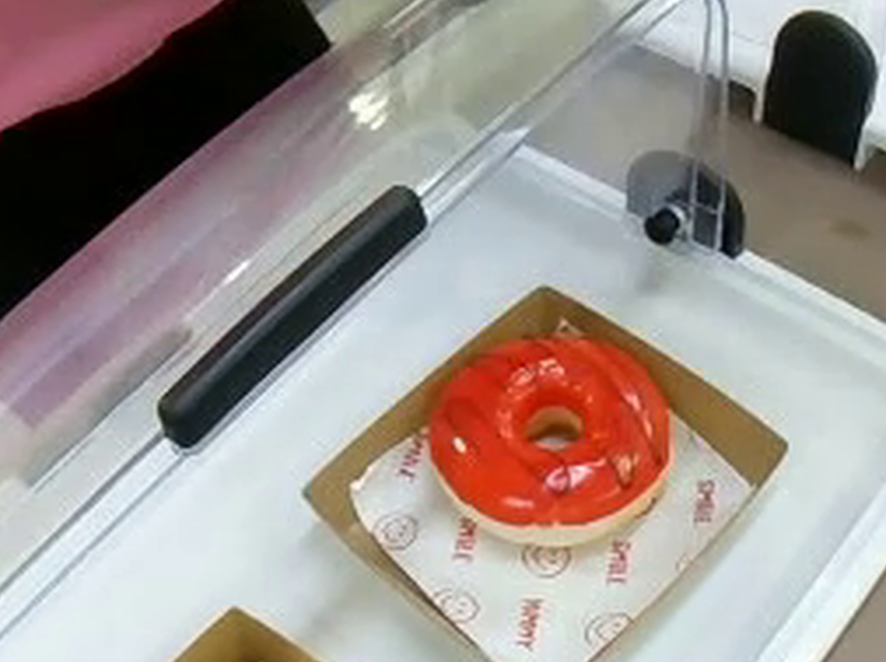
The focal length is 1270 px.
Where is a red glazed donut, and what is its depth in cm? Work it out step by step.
Location: (551, 432)
Opposite edges: (432, 441), (670, 441)
Size in the image = 670 - 432 = 238 px
Actual size ≈ 9.2 cm
Distance = focal length × actual size / size in the image = 1270 × 9.2 / 238 = 49.1 cm
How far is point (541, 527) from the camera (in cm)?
47.0
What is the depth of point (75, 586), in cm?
50.8
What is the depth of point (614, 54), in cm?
39.7
